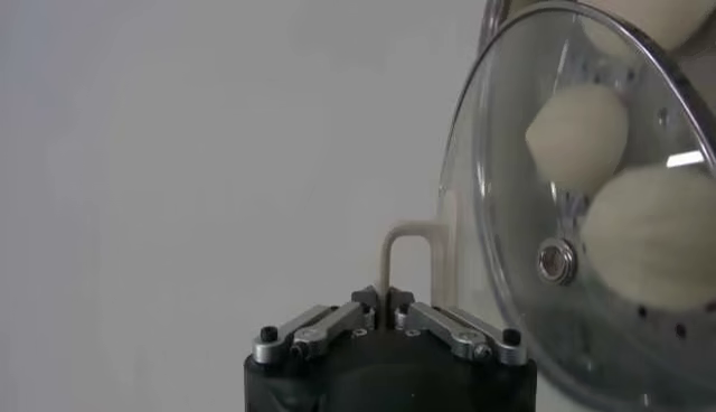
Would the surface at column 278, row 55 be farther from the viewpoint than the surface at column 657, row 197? yes
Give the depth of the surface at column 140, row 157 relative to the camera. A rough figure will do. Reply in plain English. Roughly 496mm.
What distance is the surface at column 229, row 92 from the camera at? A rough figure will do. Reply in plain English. 494mm from the camera.
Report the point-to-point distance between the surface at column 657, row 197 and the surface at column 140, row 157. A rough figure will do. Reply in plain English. Close to 549mm.
